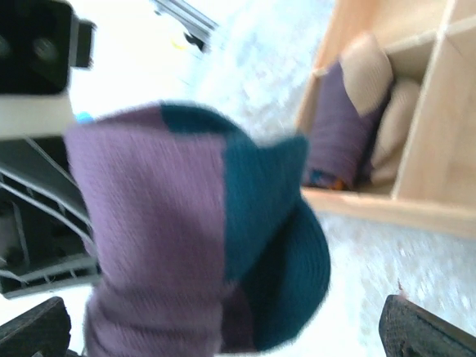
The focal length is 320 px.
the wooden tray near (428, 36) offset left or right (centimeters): 13 to the right
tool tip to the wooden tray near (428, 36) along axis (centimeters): 16
